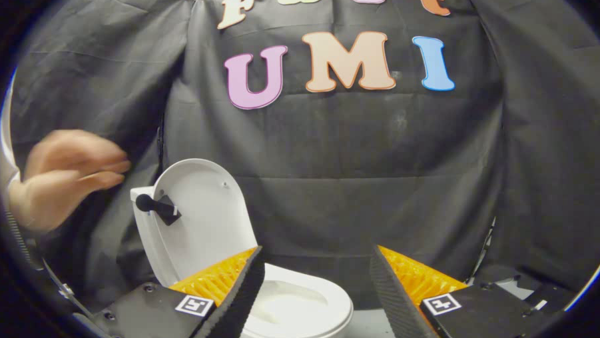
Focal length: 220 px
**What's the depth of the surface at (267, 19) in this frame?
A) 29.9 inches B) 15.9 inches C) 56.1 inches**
A)

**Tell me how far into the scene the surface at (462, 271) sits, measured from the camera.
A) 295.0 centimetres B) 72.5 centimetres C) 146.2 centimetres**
B)

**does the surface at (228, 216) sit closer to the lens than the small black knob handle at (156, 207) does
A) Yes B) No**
B)

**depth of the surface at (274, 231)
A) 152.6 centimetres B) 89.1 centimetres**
B)

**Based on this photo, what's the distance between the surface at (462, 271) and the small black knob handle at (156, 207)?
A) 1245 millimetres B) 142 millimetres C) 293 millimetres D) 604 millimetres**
A)

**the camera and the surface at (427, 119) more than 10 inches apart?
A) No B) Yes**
B)

